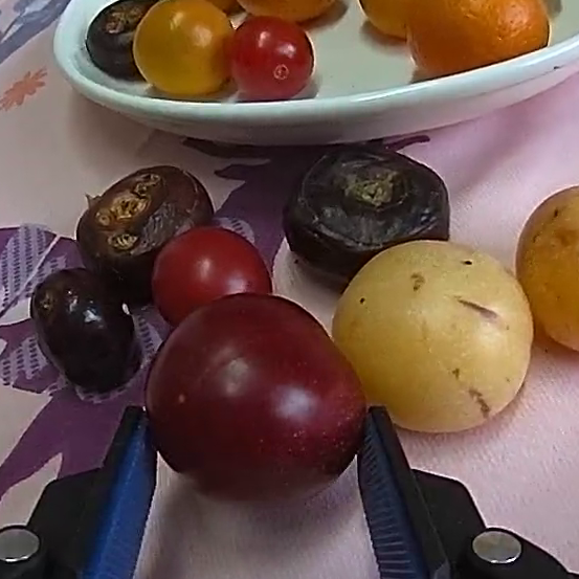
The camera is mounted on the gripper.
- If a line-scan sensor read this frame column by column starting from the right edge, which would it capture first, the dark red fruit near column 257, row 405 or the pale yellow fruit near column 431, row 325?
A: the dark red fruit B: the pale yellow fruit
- B
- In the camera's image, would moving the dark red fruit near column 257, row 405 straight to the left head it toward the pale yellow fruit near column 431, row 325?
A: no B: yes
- A
